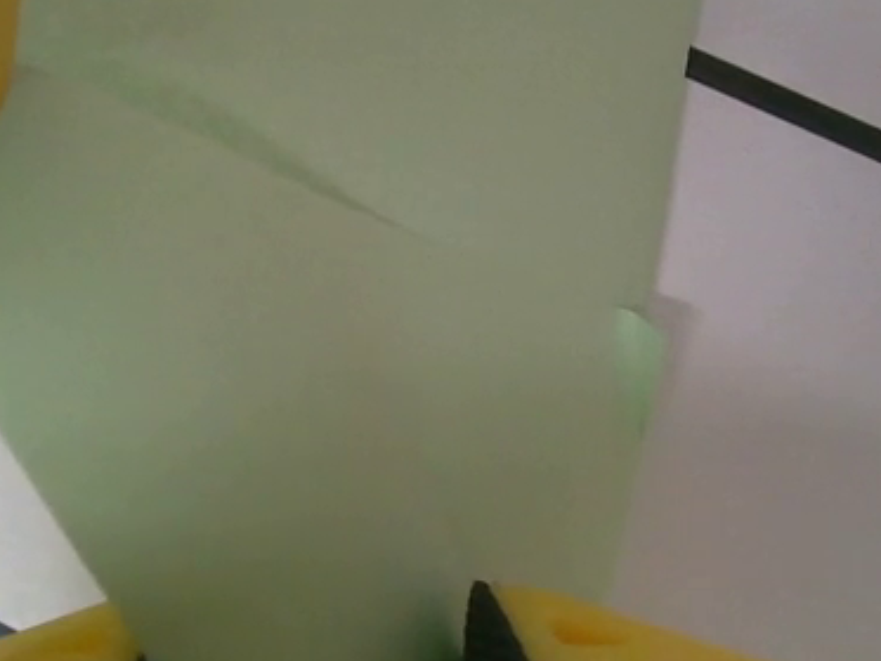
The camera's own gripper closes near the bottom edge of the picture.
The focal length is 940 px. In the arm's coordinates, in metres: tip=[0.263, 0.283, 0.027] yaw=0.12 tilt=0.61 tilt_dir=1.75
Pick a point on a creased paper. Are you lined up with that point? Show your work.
Creased paper: pixel (331, 336)
Spot straight below the gripper: (331, 626)
Error right in the picture: about 0.000 m
Error up in the picture: about 0.032 m
Picture right, in the arm's axes = (cos(yaw), sin(yaw)) = (cos(0.12), sin(0.12)) = (0.993, 0.120)
Picture up, in the arm's axes = (-sin(yaw), cos(yaw)) = (-0.120, 0.993)
Move = error right * picture right + error up * picture up = 0.000 * (0.993, 0.120) + 0.032 * (-0.120, 0.993) = (-0.004, 0.032) m
Goal = tip + move = (0.263, 0.283) + (-0.004, 0.032) = (0.259, 0.315) m
Length of the move = sqrt((-0.004)^2 + 0.032^2) = 0.032 m
Lined up (within 0.02 m)? 0.032 >= 0.02, so no
